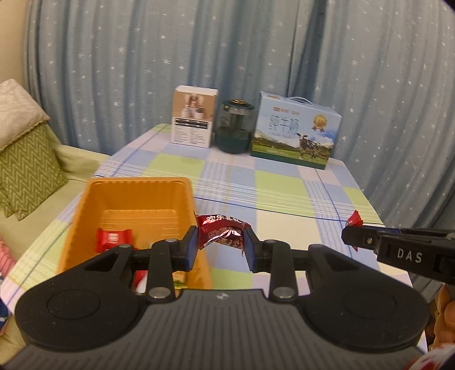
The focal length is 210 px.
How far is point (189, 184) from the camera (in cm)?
42.0
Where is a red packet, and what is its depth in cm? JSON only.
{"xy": [113, 239], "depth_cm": 31.5}
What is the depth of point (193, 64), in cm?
77.4
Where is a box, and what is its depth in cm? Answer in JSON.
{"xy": [195, 116], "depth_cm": 65.8}
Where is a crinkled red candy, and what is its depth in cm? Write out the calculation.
Position in the image: (220, 232)
Edge pixels: (222, 244), (223, 215)
Size in the image = √((223 − 222)² + (244 − 215)²) = 29 px
Physical size ≈ 2.3 cm
Distance from the camera = focal length × physical size ÷ size in the image = 210 × 2.3 ÷ 29 = 16.7 cm
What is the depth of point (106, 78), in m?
0.846
